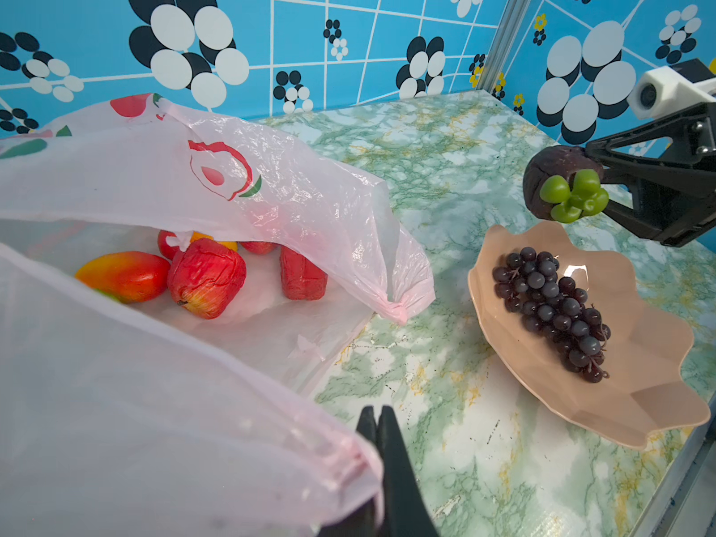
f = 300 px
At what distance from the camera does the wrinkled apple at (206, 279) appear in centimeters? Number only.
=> 30
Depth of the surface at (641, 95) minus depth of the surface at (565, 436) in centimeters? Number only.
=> -5
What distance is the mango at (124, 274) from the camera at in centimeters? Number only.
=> 31
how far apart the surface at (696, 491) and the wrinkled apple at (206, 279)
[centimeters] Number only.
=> 52
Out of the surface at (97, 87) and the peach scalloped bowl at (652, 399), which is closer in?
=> peach scalloped bowl at (652, 399)
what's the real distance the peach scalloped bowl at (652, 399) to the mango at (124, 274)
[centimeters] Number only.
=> 53
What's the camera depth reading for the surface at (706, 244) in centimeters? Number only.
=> 55
